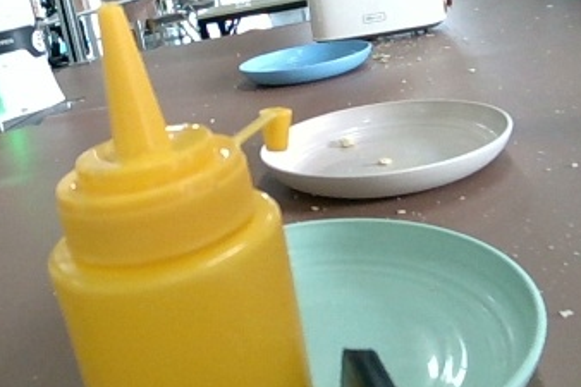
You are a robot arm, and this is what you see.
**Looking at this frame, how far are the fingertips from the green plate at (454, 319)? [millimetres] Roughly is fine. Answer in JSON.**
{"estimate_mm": 190}

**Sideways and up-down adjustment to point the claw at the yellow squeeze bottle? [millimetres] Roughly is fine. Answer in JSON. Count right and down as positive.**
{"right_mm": 6, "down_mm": -39}

